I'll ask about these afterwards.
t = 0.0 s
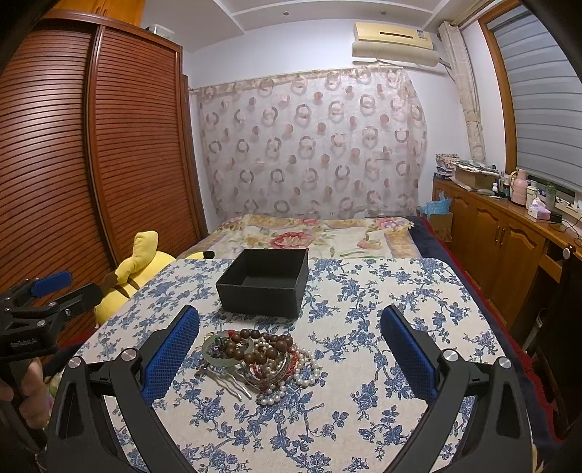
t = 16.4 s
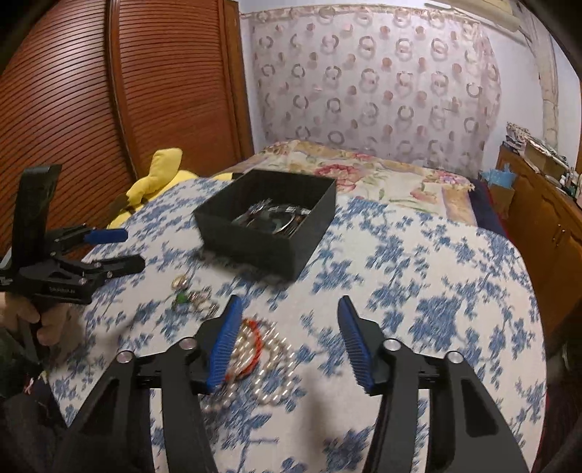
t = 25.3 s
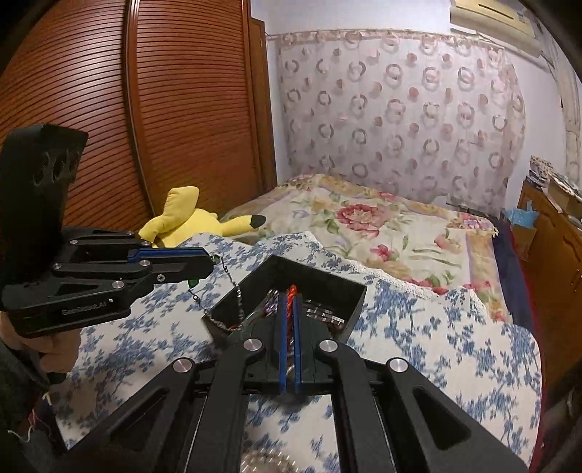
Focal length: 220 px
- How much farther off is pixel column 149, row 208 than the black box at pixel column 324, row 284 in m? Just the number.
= 0.55
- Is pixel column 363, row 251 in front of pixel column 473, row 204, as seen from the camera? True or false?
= True
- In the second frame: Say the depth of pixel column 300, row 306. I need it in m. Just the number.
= 0.20
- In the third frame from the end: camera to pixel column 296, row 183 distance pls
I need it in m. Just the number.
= 2.19
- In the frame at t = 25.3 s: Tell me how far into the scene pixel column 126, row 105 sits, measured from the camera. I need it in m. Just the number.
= 0.55
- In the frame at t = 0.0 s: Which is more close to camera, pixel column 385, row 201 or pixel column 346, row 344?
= pixel column 346, row 344
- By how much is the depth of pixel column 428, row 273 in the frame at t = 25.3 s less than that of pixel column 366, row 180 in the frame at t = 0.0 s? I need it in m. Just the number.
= 1.36
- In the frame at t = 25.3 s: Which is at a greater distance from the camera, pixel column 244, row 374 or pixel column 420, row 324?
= pixel column 420, row 324
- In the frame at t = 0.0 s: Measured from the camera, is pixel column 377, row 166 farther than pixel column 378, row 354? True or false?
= True
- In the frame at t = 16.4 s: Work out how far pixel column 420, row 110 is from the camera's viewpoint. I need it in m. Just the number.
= 1.41
